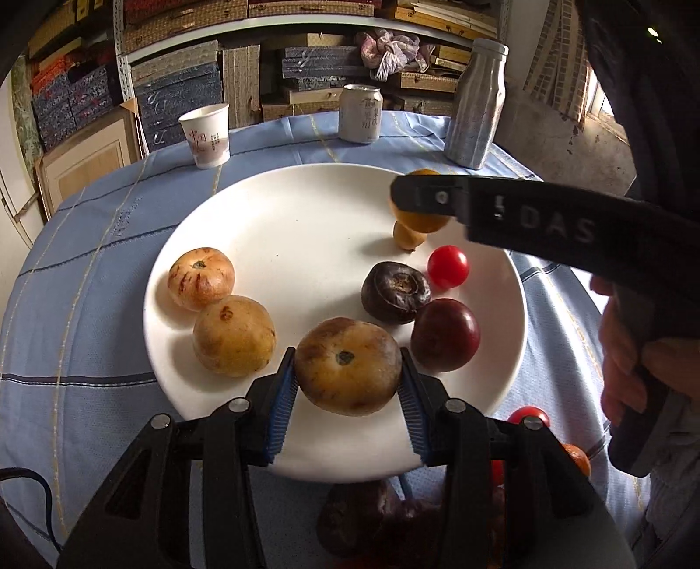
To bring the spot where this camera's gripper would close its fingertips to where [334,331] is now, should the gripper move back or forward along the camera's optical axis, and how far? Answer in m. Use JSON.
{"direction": "back", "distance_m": 0.022}

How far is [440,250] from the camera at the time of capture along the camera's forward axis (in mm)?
178

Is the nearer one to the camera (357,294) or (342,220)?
(357,294)

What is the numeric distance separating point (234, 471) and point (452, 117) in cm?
44.4

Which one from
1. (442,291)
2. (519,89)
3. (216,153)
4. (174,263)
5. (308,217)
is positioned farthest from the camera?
(519,89)

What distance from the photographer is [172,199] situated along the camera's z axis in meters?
0.27

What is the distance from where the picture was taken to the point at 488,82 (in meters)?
0.25

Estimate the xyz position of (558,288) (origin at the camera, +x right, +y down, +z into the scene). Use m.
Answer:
(0.209, 0.000, 0.205)

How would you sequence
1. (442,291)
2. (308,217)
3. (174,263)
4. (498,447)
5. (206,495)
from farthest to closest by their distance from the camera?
(308,217)
(442,291)
(174,263)
(498,447)
(206,495)

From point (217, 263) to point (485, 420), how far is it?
0.16 meters

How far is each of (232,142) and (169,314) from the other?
0.35 m

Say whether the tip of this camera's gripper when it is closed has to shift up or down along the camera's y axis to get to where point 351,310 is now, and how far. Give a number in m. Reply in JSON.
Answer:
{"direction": "up", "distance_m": 0.020}

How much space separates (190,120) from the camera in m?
0.25

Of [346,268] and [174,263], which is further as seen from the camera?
[346,268]

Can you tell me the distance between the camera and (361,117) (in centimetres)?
33.3

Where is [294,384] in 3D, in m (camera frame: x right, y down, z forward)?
(-0.022, 0.040, 0.106)

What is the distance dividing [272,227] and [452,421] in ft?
0.66

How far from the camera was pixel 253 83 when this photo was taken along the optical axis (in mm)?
869

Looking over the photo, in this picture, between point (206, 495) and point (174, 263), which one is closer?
point (206, 495)

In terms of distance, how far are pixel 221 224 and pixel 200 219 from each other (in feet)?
0.06

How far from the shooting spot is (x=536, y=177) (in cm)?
33.7

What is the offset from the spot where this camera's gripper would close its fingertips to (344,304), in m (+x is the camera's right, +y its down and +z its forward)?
(0.000, -0.024, 0.046)

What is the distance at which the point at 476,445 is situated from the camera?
0.06m

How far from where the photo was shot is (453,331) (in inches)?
4.97

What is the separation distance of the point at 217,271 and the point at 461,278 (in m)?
0.16

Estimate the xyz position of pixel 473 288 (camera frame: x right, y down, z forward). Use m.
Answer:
(0.094, 0.000, 0.183)

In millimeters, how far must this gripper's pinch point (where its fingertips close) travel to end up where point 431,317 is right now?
48
